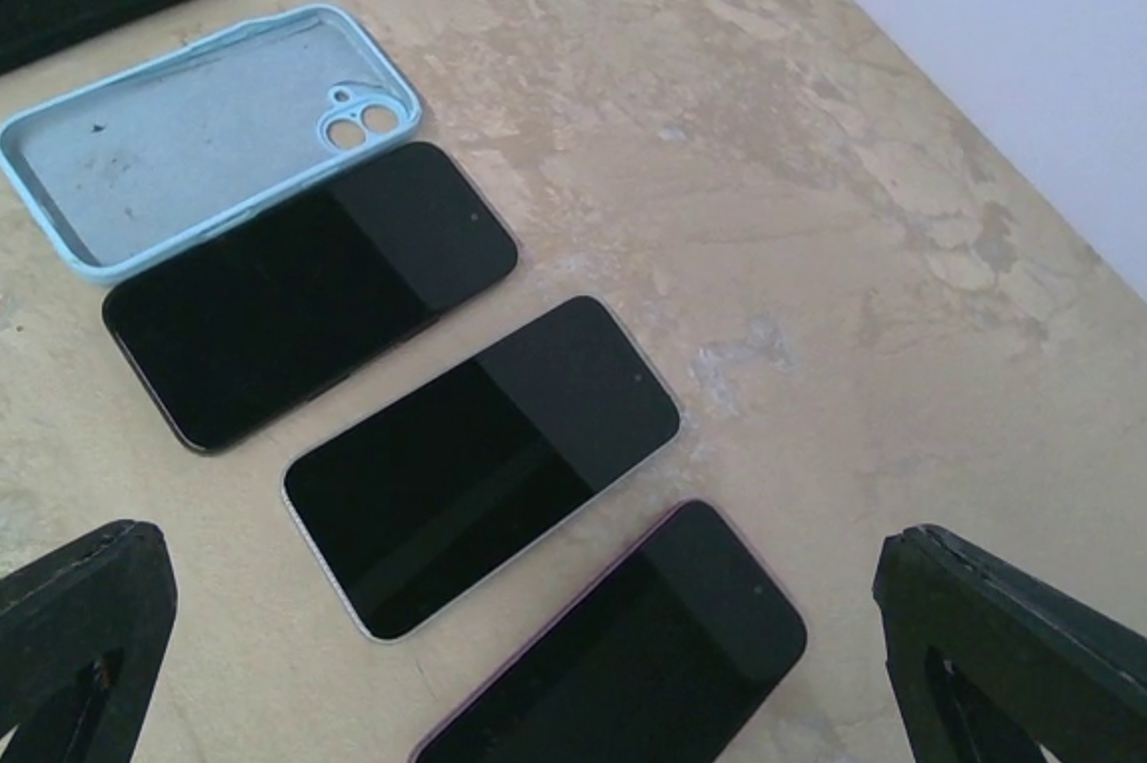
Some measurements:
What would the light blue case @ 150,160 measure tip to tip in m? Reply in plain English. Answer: close to 0.154 m
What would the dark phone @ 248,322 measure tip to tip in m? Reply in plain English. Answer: close to 0.146 m
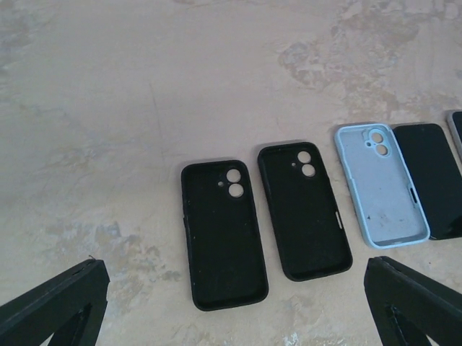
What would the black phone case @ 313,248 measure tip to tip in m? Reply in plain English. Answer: close to 0.152 m
